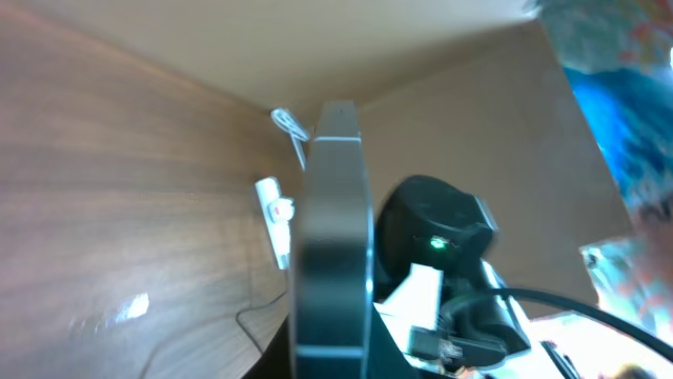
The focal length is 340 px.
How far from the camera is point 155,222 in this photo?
47.4 cm

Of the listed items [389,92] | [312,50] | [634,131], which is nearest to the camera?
[312,50]

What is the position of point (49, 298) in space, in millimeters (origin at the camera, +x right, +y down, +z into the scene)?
(-281, 106, 329)

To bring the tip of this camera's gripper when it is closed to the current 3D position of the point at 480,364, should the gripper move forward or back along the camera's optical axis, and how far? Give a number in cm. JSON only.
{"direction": "forward", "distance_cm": 14.6}

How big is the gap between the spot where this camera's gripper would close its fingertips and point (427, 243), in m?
0.128

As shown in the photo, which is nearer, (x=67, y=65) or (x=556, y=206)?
(x=67, y=65)

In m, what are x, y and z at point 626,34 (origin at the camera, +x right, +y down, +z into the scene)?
(1.742, -0.939, 2.031)

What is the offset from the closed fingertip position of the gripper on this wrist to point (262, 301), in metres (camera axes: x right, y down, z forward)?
(-0.140, 0.176, 0.544)

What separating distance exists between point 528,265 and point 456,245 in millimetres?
874

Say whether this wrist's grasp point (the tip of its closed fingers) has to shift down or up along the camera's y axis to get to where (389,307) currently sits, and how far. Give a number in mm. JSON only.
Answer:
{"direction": "down", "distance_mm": 19}

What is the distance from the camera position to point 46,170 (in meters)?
0.365

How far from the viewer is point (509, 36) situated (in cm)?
97.7

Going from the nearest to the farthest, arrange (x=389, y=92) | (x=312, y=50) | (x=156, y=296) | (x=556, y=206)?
(x=156, y=296) → (x=312, y=50) → (x=556, y=206) → (x=389, y=92)

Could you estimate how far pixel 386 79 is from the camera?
3.238 ft

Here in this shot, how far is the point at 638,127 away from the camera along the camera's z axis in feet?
6.504

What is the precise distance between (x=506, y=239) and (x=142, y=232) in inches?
35.35

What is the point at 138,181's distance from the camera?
470mm

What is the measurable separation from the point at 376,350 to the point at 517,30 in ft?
3.780

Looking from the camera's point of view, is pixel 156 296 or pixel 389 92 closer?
pixel 156 296

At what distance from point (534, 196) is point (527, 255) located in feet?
0.540

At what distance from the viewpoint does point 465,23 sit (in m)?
0.843

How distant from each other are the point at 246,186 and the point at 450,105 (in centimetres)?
66.5

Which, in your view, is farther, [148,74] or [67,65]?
[148,74]

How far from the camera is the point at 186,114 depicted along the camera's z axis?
2.013 feet

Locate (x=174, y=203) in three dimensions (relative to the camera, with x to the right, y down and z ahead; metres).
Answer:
(-0.249, 0.021, 0.517)

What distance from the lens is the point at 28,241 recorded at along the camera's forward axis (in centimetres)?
32.9

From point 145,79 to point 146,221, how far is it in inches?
9.58
